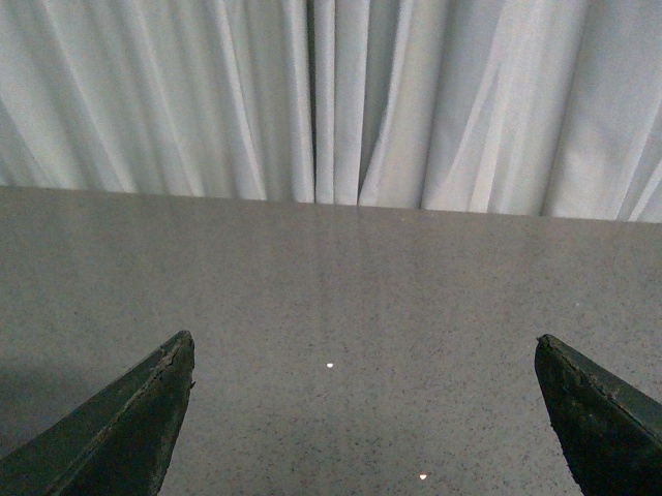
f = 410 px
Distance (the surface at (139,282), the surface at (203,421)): 241mm
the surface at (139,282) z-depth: 512mm
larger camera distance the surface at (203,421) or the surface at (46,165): the surface at (46,165)
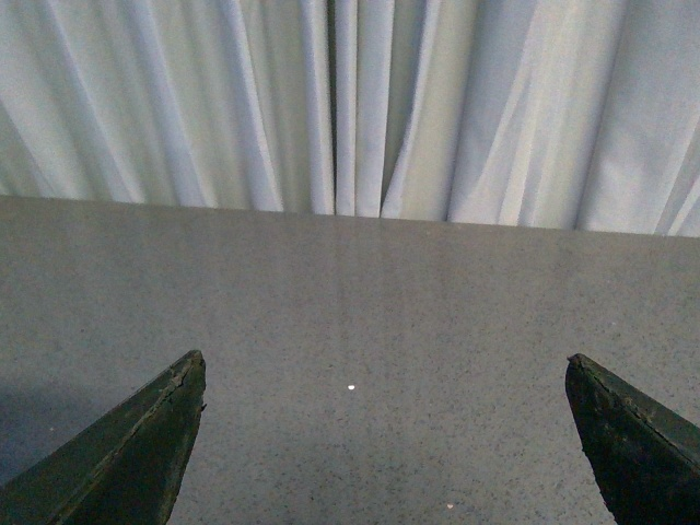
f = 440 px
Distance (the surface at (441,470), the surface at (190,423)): 274mm
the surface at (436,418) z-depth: 356mm
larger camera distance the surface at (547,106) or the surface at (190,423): the surface at (547,106)
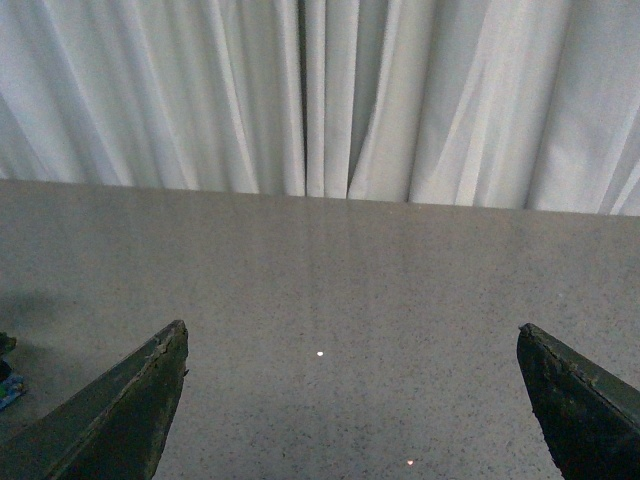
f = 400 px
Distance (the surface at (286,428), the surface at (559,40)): 548mm
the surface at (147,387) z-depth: 79mm
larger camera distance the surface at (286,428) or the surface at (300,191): the surface at (300,191)
